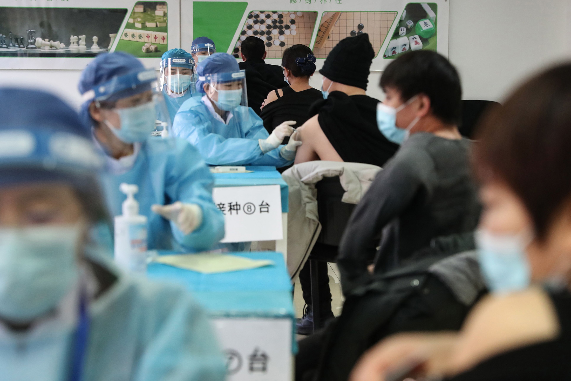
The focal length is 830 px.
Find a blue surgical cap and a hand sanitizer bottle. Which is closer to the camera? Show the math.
Blue surgical cap: pixel (106, 74), depth ≈ 247.4 cm
Hand sanitizer bottle: pixel (130, 234), depth ≈ 215.7 cm
Depths: 215.7 < 247.4
Closer: hand sanitizer bottle
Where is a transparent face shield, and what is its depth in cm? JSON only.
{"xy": [133, 105], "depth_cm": 249.2}
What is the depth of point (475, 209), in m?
2.324
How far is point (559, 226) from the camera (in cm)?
145.1
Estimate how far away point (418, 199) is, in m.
2.338
